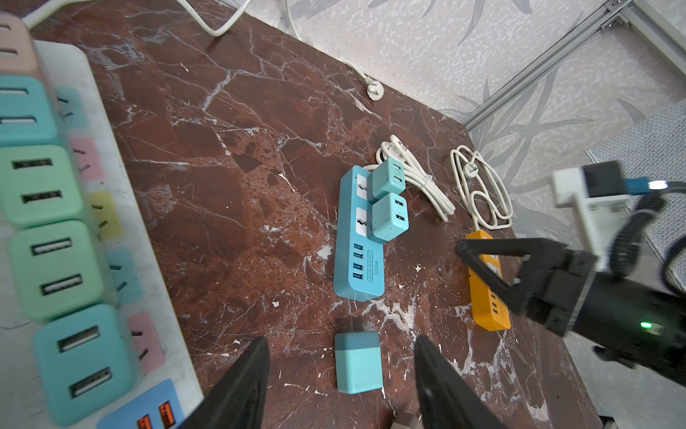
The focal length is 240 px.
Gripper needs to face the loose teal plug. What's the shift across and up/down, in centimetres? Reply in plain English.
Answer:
1.5 cm to the right and 13.0 cm down in the gripper's own frame.
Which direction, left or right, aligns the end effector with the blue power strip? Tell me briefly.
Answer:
Easy: right.
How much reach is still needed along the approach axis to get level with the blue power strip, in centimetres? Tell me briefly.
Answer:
17.3 cm or so.
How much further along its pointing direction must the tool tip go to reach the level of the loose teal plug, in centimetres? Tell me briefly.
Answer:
Close to 7.6 cm.
